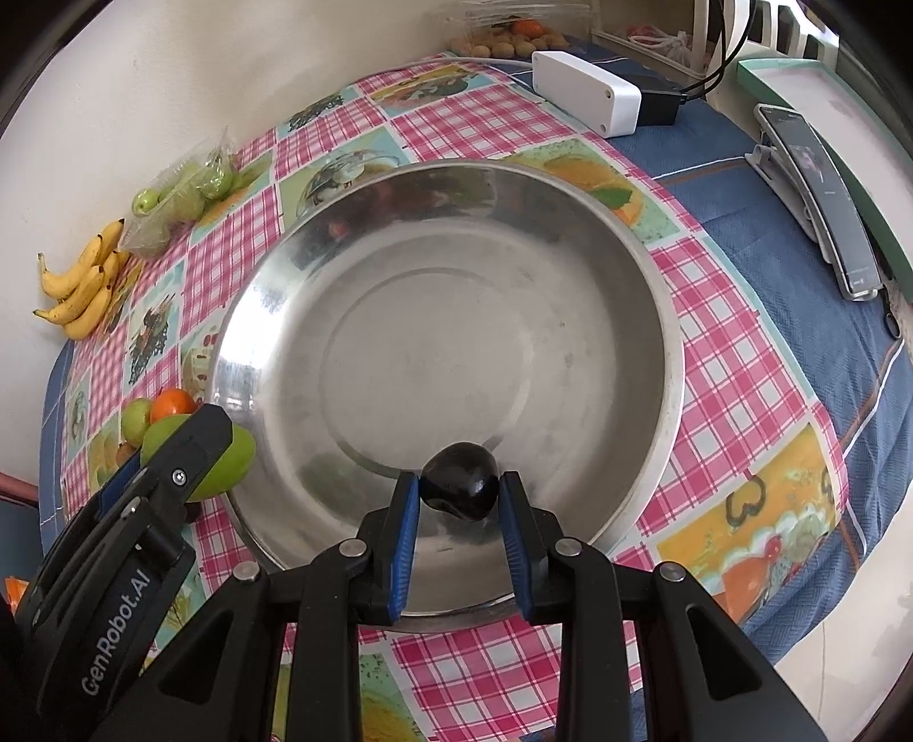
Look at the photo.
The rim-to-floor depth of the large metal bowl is 3.1cm.
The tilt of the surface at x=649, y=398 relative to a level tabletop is 69°.
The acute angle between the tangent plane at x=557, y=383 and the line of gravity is 86°.
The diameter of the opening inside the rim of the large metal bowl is 21.6cm.
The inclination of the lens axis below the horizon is 66°.
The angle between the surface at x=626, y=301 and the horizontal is 65°.
